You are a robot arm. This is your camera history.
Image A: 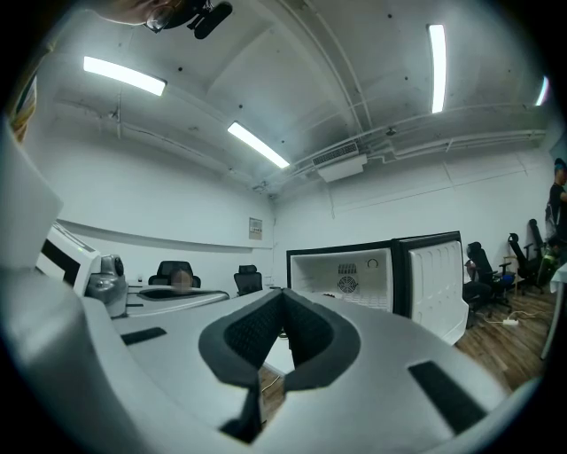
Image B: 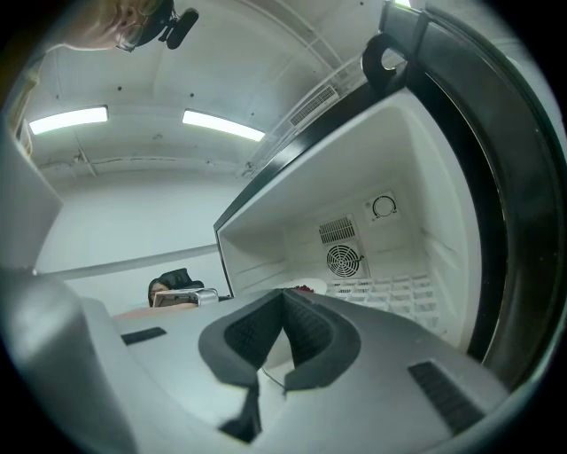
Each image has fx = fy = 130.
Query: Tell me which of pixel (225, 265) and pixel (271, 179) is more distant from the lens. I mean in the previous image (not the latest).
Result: Pixel (271, 179).
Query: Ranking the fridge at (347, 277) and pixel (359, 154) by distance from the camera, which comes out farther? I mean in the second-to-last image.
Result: Pixel (359, 154).
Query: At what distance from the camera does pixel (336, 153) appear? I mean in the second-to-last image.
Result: Approx. 7 ft.
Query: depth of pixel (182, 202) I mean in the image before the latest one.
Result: Approx. 7 ft.
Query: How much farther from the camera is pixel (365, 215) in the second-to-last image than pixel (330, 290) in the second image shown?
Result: 7 ft.
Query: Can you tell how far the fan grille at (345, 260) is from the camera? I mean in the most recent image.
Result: Approx. 1 ft.
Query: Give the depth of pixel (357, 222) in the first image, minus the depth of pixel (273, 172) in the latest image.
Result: 8 ft.
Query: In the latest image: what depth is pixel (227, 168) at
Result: Approx. 9 ft.
